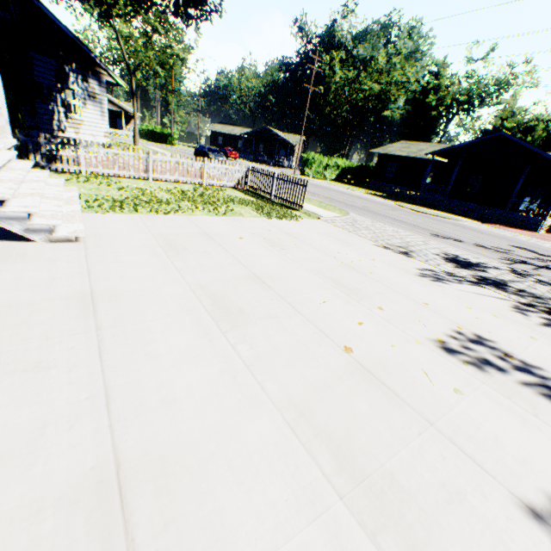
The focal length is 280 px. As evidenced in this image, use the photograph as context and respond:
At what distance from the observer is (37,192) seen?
5.50 m

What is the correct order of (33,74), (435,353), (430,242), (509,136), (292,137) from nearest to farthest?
(435,353) < (430,242) < (33,74) < (509,136) < (292,137)

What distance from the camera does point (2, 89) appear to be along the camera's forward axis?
828 cm

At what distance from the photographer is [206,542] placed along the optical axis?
157 centimetres

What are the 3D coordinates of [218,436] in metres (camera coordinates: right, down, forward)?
(-0.45, 1.26, 2.15)

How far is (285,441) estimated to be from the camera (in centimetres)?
221

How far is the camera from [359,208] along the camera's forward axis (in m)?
16.1

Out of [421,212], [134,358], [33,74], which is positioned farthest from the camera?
[421,212]

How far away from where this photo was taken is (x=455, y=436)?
254 centimetres

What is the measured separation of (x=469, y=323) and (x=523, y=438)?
2.43 meters

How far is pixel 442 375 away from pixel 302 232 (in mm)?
5953

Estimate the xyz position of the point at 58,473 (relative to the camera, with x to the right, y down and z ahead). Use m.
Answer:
(-1.38, 1.26, 1.75)

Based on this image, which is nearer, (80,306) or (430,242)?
(80,306)

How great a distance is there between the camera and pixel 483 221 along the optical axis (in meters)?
21.8

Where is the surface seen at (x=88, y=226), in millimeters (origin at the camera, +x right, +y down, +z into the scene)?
(-3985, -1035, 5863)

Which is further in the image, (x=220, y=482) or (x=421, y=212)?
(x=421, y=212)

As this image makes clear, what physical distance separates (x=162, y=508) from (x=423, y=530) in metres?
1.69

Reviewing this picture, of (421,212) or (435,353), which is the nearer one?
(435,353)

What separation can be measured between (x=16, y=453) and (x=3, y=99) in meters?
11.3

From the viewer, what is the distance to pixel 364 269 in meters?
6.43

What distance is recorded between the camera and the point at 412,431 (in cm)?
251

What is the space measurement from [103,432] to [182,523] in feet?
2.87

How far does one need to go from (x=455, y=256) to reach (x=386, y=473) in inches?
340
